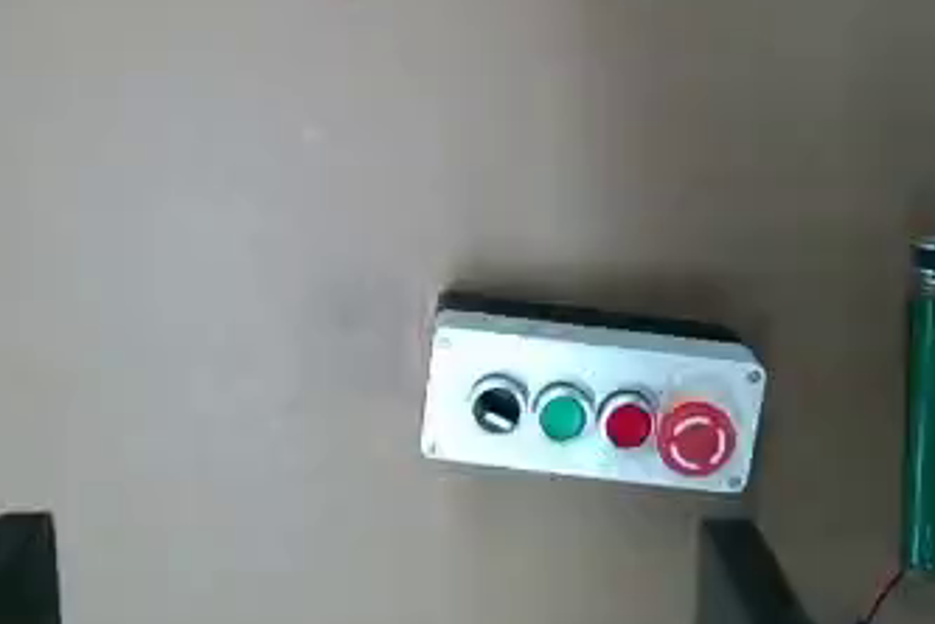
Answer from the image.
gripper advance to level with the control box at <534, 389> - 0.39 meters
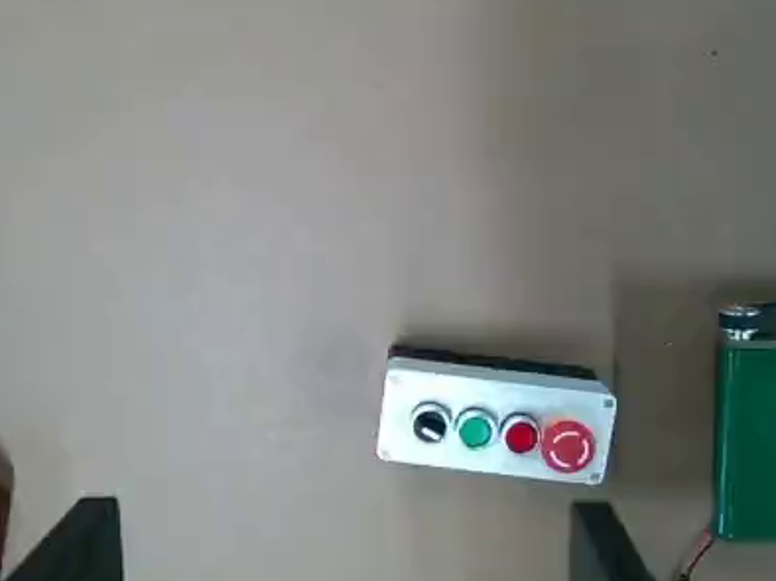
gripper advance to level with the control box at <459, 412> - 0.39 meters
